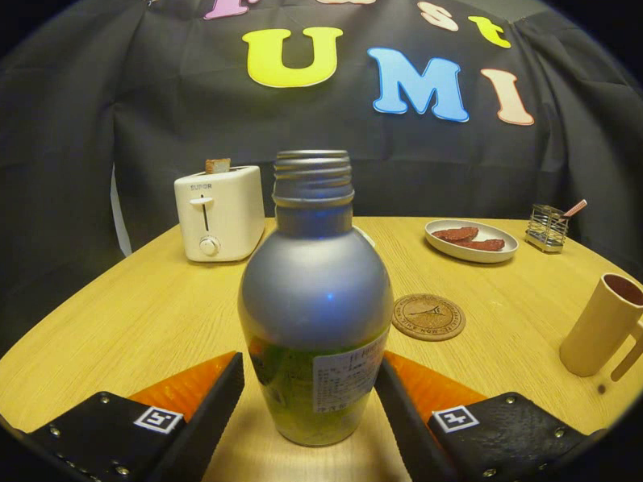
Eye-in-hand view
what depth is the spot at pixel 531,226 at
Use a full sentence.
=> Measured from the camera, the spot at pixel 531,226 is 52.2 centimeters away.
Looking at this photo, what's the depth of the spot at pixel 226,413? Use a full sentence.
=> In camera coordinates, the spot at pixel 226,413 has a depth of 9.6 centimeters.
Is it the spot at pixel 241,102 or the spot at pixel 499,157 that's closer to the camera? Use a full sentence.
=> Between the spot at pixel 241,102 and the spot at pixel 499,157, the one closer to the camera is the spot at pixel 241,102.
